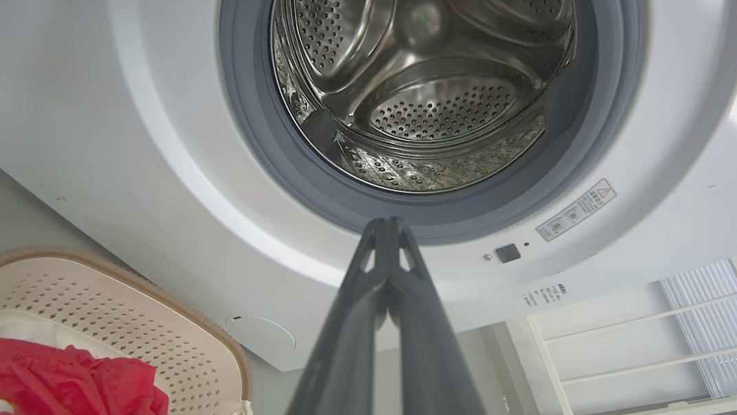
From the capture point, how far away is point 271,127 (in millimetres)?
340

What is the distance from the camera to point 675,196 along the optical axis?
272 mm

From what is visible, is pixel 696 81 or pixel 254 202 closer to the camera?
pixel 696 81

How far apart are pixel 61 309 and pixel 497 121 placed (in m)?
0.735

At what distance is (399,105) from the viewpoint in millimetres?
687

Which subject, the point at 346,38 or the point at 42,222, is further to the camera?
the point at 346,38

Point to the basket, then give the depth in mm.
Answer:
(128, 313), 397 mm

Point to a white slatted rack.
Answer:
[677,354]

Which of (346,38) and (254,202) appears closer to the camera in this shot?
(254,202)

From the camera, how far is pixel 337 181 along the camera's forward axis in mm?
408

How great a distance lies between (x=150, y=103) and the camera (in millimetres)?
324

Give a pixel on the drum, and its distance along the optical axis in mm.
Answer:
(422, 79), 648 mm

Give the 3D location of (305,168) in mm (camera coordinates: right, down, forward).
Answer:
(-69, -43, 375)

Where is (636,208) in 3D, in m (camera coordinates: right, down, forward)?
(0.254, 0.001, 0.297)

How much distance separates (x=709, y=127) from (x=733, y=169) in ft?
0.163

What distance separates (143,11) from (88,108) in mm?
114

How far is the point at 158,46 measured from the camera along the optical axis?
29.9 cm

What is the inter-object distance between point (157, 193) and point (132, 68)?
133 mm

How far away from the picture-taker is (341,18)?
61.8 cm

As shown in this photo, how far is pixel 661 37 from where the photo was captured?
222mm
